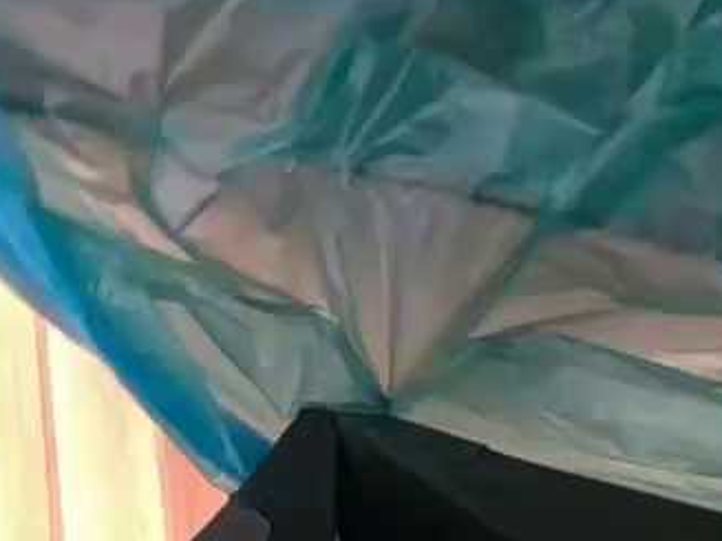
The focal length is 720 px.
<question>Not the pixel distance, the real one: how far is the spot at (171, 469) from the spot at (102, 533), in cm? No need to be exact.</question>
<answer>About 5 cm</answer>
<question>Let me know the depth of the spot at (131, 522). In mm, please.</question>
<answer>About 313 mm</answer>
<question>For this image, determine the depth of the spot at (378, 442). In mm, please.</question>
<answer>About 87 mm</answer>
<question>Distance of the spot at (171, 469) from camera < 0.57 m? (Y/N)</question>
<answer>Y</answer>
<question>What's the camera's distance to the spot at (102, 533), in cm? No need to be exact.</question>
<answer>About 31 cm</answer>
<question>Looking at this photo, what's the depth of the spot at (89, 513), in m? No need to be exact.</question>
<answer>About 0.32 m</answer>
